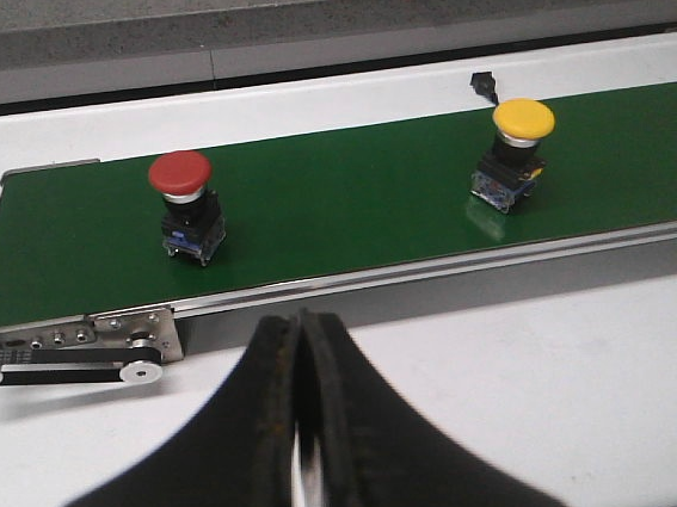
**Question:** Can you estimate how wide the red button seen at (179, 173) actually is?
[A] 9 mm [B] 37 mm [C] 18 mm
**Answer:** [B] 37 mm

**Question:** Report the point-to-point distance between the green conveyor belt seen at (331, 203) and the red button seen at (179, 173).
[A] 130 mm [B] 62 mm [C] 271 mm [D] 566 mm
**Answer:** [A] 130 mm

